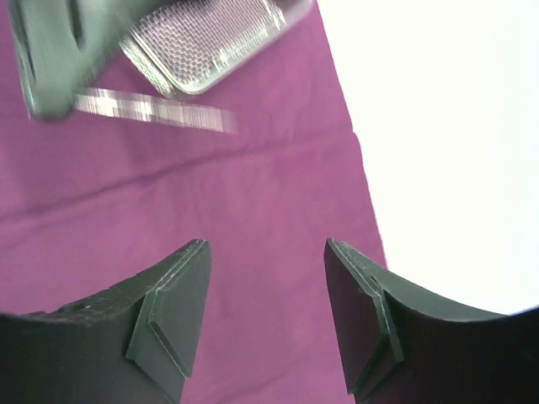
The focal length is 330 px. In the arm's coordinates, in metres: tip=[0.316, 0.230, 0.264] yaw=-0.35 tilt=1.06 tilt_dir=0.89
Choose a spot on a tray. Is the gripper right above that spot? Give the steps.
Tray: pixel (211, 43)
Spot straight below the gripper: (149, 238)
Error right in the image ~ 0.068 m
Error up in the image ~ 0.252 m
Image right, in the arm's axes = (cos(yaw), sin(yaw)) = (cos(-0.35), sin(-0.35)) = (0.939, -0.343)
Image up, in the arm's axes = (-sin(yaw), cos(yaw)) = (0.343, 0.939)
Move = error right * image right + error up * image up = 0.068 * (0.939, -0.343) + 0.252 * (0.343, 0.939) = (0.150, 0.213) m
New position = tip + move = (0.316, 0.230) + (0.150, 0.213) = (0.466, 0.443) m
Length of the move = sqrt(0.150**2 + 0.213**2) = 0.261 m
Lined up (within 0.02 m)? 0.261 >= 0.02, so no
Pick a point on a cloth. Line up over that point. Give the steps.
Cloth: pixel (269, 194)
Spot straight below the gripper: (149, 238)
Error right in the image ~ 0.158 m
Error up in the image ~ 0.061 m
Image right, in the arm's axes = (cos(yaw), sin(yaw)) = (cos(-0.35), sin(-0.35)) = (0.939, -0.343)
Image up, in the arm's axes = (-sin(yaw), cos(yaw)) = (0.343, 0.939)
Move = error right * image right + error up * image up = 0.158 * (0.939, -0.343) + 0.061 * (0.343, 0.939) = (0.169, 0.003) m
New position = tip + move = (0.316, 0.230) + (0.169, 0.003) = (0.485, 0.233) m
Length of the move = sqrt(0.169**2 + 0.003**2) = 0.169 m
Lined up before the move (within 0.02 m)? 0.169 >= 0.02, so no
